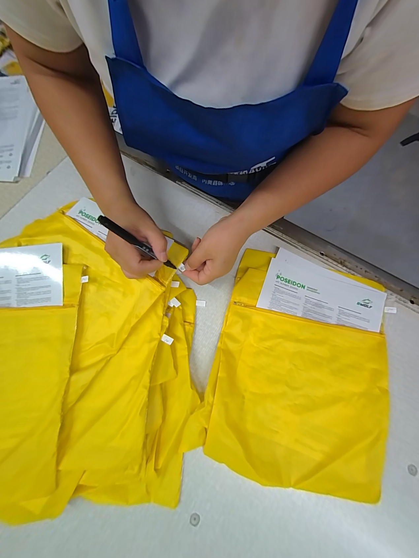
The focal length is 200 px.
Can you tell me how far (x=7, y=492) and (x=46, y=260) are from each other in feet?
1.00

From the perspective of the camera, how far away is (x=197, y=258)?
28.8 centimetres

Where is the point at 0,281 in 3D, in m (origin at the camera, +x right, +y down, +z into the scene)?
(-0.328, 0.004, 0.313)

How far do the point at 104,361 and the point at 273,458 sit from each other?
290 mm

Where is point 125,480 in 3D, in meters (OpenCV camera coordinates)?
(-0.116, 0.280, 0.277)

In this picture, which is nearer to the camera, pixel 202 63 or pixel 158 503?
pixel 202 63

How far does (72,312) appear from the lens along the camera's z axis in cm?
30.6

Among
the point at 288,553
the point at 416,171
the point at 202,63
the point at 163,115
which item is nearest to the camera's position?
the point at 202,63

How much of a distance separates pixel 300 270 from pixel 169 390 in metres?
0.31

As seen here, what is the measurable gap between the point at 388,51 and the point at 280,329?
331 mm

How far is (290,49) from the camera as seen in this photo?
0.485 ft

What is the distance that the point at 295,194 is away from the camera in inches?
10.76

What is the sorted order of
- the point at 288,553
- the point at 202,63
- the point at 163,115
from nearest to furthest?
the point at 202,63 < the point at 163,115 < the point at 288,553

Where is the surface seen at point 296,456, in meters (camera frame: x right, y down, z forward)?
(0.130, 0.266, 0.300)

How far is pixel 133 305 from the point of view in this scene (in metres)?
0.31

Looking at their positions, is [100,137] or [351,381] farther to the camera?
[351,381]

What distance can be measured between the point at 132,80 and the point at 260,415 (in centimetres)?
44.2

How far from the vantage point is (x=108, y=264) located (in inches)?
13.18

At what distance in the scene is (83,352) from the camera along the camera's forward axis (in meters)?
0.30

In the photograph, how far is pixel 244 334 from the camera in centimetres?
34.6

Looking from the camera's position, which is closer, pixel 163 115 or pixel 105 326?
pixel 163 115

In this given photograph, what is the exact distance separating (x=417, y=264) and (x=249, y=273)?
5.396ft

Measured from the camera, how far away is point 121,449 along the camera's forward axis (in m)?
0.26
